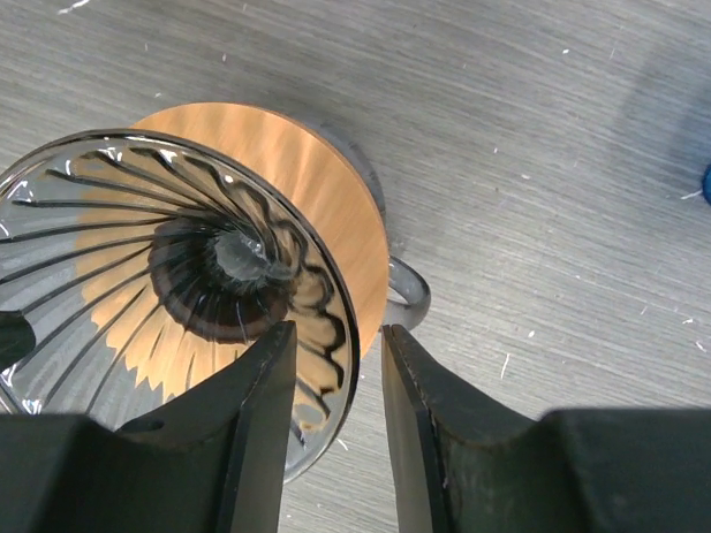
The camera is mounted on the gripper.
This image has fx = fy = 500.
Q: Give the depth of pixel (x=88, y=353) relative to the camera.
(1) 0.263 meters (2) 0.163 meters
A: 2
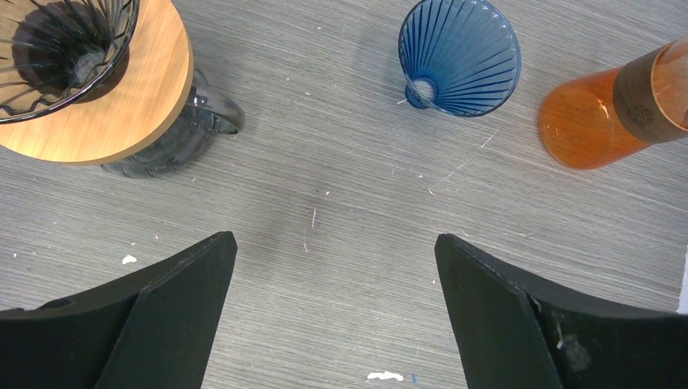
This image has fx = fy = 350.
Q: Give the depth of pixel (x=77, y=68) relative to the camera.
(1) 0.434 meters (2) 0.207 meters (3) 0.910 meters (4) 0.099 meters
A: 2
